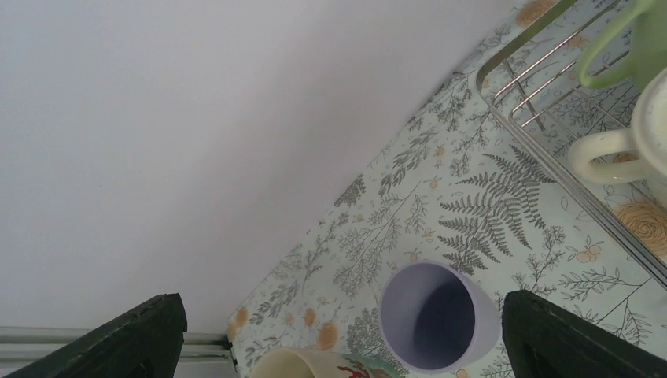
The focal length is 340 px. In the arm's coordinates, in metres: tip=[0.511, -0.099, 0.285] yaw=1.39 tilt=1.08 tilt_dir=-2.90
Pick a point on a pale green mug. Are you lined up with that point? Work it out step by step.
Pale green mug: pixel (643, 64)
Going straight down, the gripper lands at: (539, 349)
Error right in the image ~ 0.130 m
Error up in the image ~ 0.183 m
Image right, in the arm's axes = (cos(yaw), sin(yaw)) = (cos(1.39), sin(1.39)) = (0.180, 0.984)
Image up, in the arm's axes = (-sin(yaw), cos(yaw)) = (-0.984, 0.180)
Move = error right * image right + error up * image up = 0.130 * (0.180, 0.984) + 0.183 * (-0.984, 0.180) = (-0.157, 0.161) m
Goal = tip + move = (0.511, -0.099) + (-0.157, 0.161) = (0.354, 0.062) m
Distance to move = sqrt((-0.157)**2 + 0.161**2) = 0.225 m
Lined up (within 0.02 m)? 0.225 >= 0.02, so no
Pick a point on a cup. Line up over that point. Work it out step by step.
Cup: pixel (288, 362)
Going straight down, the gripper lands at: (539, 349)
Error right in the image ~ -0.167 m
Error up in the image ~ -0.007 m
Image right, in the arm's axes = (cos(yaw), sin(yaw)) = (cos(1.39), sin(1.39)) = (0.180, 0.984)
Image up, in the arm's axes = (-sin(yaw), cos(yaw)) = (-0.984, 0.180)
Move = error right * image right + error up * image up = -0.167 * (0.180, 0.984) + (-0.007) * (-0.984, 0.180) = (-0.023, -0.166) m
Goal = tip + move = (0.511, -0.099) + (-0.023, -0.166) = (0.488, -0.265) m
Distance to move = sqrt((-0.023)**2 + (-0.166)**2) = 0.168 m
Lined up before the move (within 0.02 m)? 0.168 >= 0.02, so no
